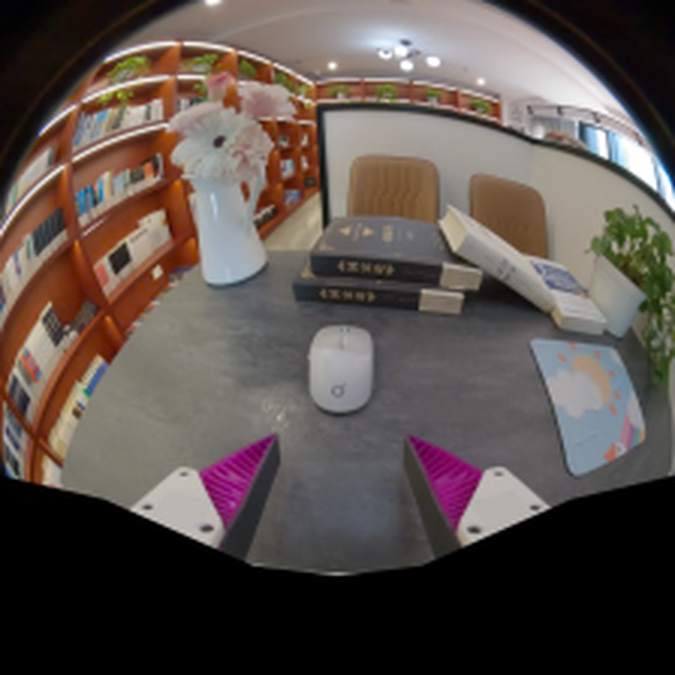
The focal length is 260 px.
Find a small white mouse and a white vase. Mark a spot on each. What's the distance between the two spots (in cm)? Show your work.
Small white mouse: at (342, 357), depth ≈ 24.3 cm
White vase: at (230, 248), depth ≈ 39.4 cm
Offset across the image ≈ 24.5 cm
Depth offset = 39.4 − 24.3 = 15.1 cm
Straight-line distance = √(offset across the image² + depth offset²) = √(24.5² + 15.1²) = 28.8 cm
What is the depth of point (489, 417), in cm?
22.3
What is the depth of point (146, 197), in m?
1.17
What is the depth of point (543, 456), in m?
0.18
